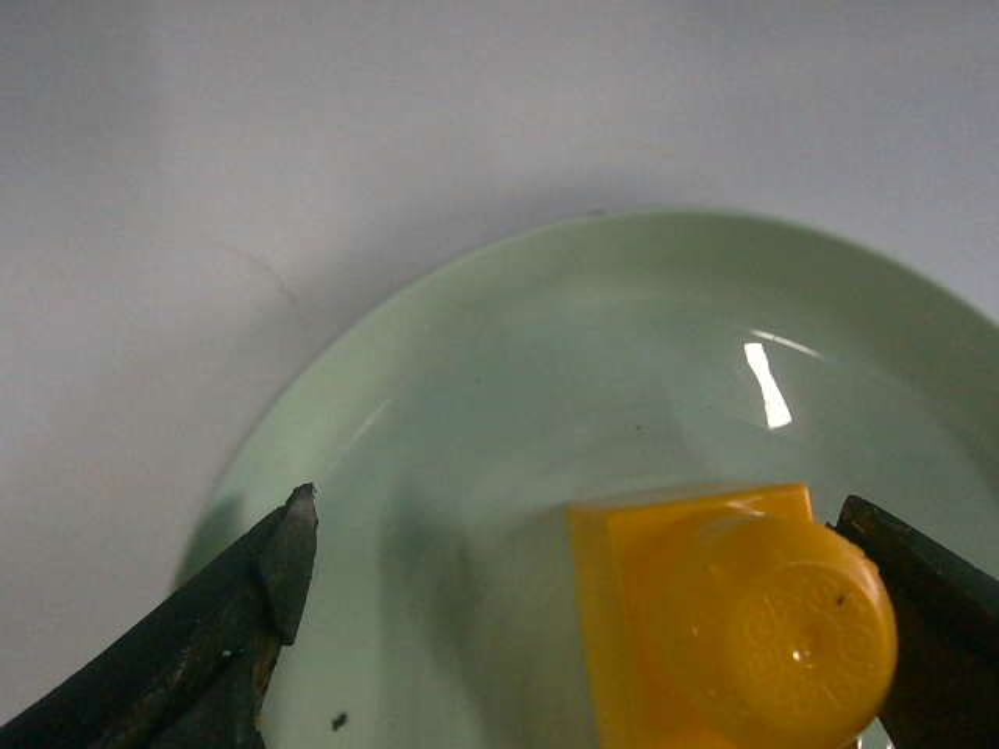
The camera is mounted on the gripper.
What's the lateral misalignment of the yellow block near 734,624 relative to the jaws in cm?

right: 1.3 cm

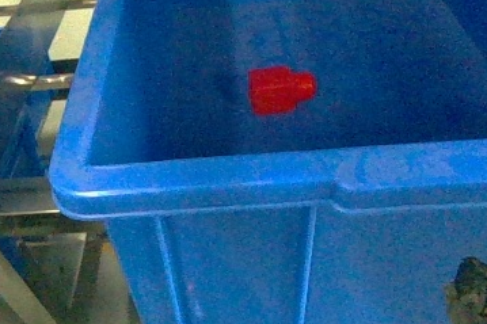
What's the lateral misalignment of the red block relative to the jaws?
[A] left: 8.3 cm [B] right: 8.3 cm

[B]

